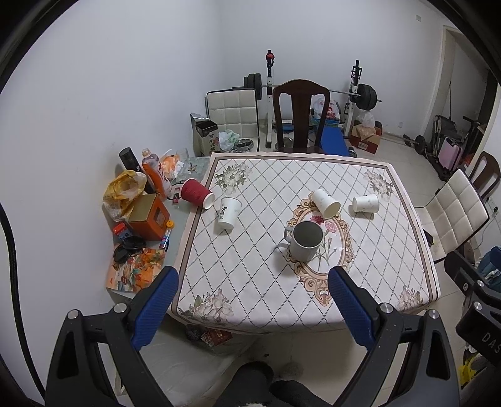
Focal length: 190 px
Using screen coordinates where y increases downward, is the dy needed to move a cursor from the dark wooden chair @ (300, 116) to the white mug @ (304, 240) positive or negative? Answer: Positive.
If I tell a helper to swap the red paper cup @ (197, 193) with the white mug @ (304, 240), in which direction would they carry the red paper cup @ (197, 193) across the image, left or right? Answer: Right.
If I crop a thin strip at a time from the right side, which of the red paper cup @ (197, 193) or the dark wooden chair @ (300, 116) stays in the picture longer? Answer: The red paper cup.
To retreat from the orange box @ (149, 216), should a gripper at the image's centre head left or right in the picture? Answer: Right.
